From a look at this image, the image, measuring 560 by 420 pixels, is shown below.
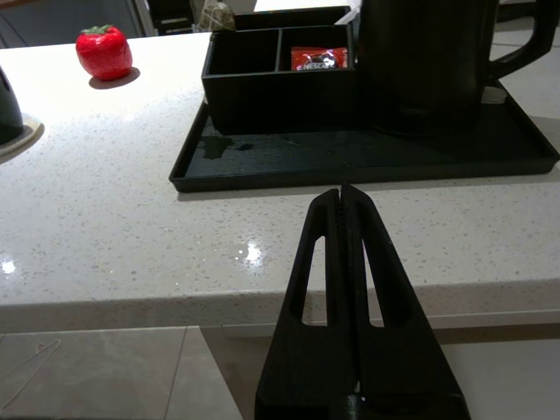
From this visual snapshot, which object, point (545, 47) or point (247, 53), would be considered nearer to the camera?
point (545, 47)

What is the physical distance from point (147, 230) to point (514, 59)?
0.38 metres

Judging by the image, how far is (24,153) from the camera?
18.01 inches

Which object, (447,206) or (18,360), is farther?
(18,360)

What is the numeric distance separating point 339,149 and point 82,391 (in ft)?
3.72

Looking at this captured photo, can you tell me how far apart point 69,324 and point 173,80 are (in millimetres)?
367

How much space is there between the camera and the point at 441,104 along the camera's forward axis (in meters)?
0.38

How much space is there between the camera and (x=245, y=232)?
0.33 meters

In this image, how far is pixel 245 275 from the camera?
300 millimetres

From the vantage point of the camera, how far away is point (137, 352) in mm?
1236

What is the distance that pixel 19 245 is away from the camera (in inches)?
13.60

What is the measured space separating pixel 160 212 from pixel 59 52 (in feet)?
1.71

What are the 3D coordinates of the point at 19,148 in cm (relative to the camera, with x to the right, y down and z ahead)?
(-28.9, -6.8, 46.7)

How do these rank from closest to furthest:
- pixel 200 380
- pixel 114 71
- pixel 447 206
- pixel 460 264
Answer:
pixel 460 264, pixel 447 206, pixel 114 71, pixel 200 380

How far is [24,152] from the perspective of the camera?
1.501 ft

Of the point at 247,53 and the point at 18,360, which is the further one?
the point at 18,360

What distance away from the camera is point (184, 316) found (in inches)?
11.92

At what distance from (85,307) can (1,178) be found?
0.21 meters

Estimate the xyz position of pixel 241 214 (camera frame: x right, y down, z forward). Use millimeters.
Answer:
(-33, 4, 348)

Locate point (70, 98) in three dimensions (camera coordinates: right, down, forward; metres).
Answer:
(-0.280, -0.149, 0.560)

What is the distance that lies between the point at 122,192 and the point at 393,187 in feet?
0.82

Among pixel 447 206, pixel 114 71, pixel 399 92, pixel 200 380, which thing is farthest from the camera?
pixel 200 380

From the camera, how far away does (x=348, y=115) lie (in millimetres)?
435
